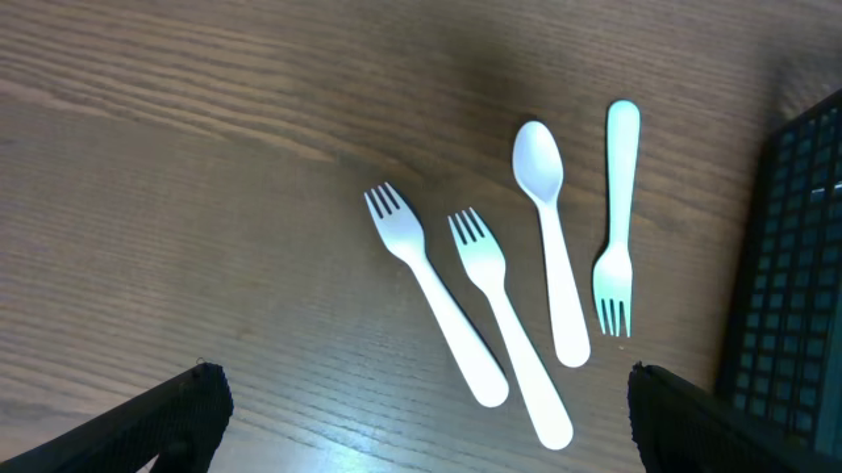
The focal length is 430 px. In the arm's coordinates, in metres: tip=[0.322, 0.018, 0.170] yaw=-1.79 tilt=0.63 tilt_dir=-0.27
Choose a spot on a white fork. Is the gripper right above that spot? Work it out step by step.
White fork: at (396, 222)
Going straight down, the gripper lands at: (410, 338)
Offset right in the picture ~ -0.010 m
Offset up in the picture ~ 0.074 m
Picture right, in the arm's axes = (cos(yaw), sin(yaw)) = (cos(-1.79), sin(-1.79)) = (-0.217, -0.976)
Picture up, in the arm's axes = (-sin(yaw), cos(yaw)) = (0.976, -0.217)
Move = offset right * picture right + offset up * picture up = -0.010 * (-0.217, -0.976) + 0.074 * (0.976, -0.217) = (0.074, -0.006) m
Goal = tip + move = (0.322, 0.018) + (0.074, -0.006) = (0.396, 0.012) m
Distance to move = sqrt(0.074**2 + (-0.006)**2) = 0.074 m
Lined up (within 0.02 m)? 0.074 >= 0.02, so no
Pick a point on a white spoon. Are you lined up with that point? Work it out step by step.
White spoon: at (540, 171)
Going straight down, the gripper lands at: (410, 338)
Offset right in the picture ~ 0.085 m
Offset up in the picture ~ 0.109 m
Picture right, in the arm's axes = (cos(yaw), sin(yaw)) = (cos(-1.79), sin(-1.79)) = (-0.217, -0.976)
Picture up, in the arm's axes = (-sin(yaw), cos(yaw)) = (0.976, -0.217)
Move = offset right * picture right + offset up * picture up = 0.085 * (-0.217, -0.976) + 0.109 * (0.976, -0.217) = (0.088, -0.107) m
Goal = tip + move = (0.322, 0.018) + (0.088, -0.107) = (0.410, -0.089) m
Distance to move = sqrt(0.088**2 + (-0.107)**2) = 0.139 m
Lined up (within 0.02 m)? 0.139 >= 0.02, so no
